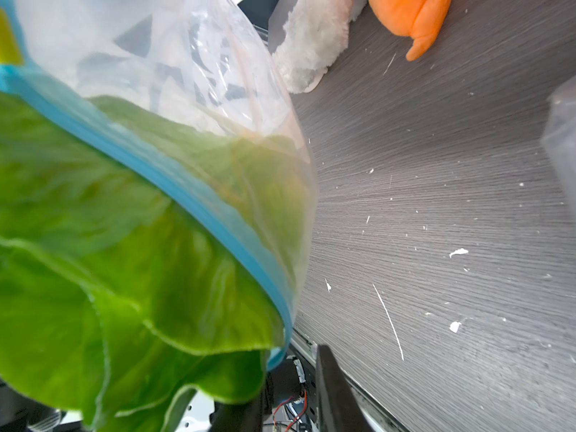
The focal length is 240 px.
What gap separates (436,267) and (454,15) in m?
0.216

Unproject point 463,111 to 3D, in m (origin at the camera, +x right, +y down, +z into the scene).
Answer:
(0.153, -0.085, 0.206)

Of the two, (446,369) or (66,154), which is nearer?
(66,154)

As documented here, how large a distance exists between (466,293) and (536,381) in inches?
2.49

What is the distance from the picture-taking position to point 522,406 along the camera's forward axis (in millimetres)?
164

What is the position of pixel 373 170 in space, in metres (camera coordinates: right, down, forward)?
(0.109, -0.053, 0.302)

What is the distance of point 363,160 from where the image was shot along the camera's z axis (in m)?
0.318

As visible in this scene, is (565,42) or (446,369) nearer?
(565,42)

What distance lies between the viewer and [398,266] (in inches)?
10.40

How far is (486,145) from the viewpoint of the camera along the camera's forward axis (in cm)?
18.9

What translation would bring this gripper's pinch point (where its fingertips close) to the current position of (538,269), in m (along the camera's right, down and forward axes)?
(0.167, -0.018, 0.063)

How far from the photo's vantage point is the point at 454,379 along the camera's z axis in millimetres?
206

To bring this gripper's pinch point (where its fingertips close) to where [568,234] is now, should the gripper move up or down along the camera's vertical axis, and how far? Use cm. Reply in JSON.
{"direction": "up", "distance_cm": 4.1}

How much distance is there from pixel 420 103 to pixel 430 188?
0.276 feet

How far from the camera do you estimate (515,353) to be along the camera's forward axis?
16.8 centimetres

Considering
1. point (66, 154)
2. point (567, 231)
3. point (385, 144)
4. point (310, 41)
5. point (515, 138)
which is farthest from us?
point (385, 144)

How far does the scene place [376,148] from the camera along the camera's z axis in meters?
0.298

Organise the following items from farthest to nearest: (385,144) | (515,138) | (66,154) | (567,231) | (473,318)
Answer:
(385,144), (473,318), (515,138), (567,231), (66,154)

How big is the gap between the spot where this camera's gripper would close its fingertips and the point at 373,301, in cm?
23.1

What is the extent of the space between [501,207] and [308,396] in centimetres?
20.1

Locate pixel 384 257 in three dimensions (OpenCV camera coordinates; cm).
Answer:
(11.5, 4.6, 28.2)

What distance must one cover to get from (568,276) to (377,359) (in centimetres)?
20.4

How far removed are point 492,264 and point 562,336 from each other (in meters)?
0.053

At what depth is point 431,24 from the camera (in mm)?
218

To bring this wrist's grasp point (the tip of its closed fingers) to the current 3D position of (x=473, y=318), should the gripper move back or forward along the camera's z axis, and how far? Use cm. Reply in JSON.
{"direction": "forward", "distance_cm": 9.9}

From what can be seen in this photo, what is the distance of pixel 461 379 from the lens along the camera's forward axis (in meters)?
0.201
